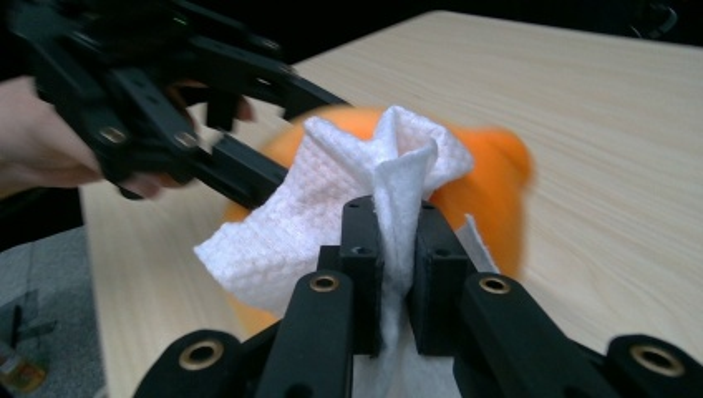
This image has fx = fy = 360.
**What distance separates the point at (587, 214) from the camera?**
~9.3 inches

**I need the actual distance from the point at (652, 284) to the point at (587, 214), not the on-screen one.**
~2.2 inches

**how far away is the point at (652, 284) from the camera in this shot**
~7.6 inches

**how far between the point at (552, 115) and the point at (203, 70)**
~11.9 inches

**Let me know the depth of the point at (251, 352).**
~2.5 inches

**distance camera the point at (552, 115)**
~13.0 inches

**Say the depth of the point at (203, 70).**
~6.8 inches

